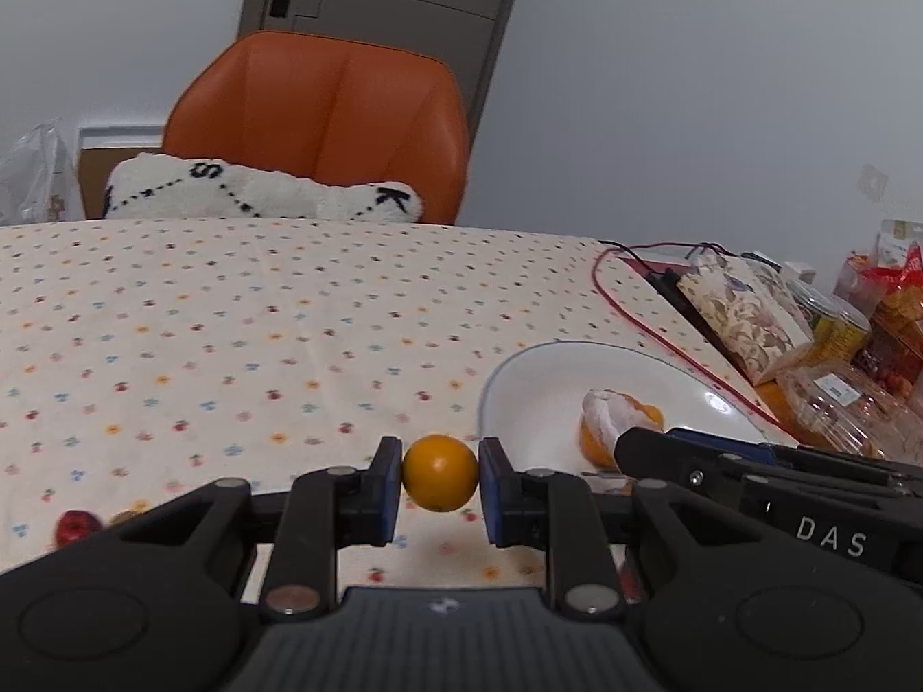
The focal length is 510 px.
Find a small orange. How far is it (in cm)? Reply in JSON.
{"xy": [440, 469], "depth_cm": 14.3}
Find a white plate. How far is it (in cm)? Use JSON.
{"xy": [531, 401], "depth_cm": 29.0}
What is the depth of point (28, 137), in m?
0.970
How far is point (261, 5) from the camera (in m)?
1.243
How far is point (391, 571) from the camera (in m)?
0.204
